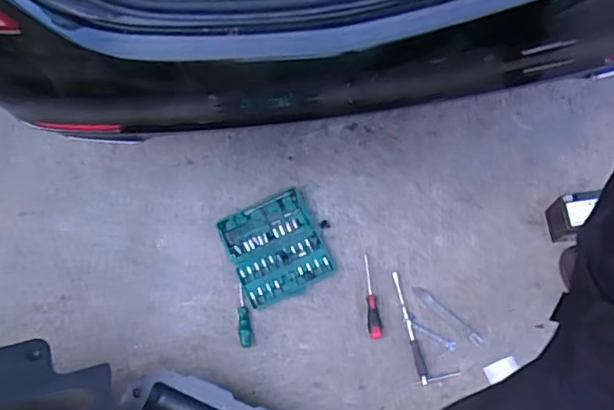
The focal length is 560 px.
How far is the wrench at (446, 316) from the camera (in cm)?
135.5
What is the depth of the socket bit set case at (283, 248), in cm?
141.6
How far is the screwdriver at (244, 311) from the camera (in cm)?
138.3
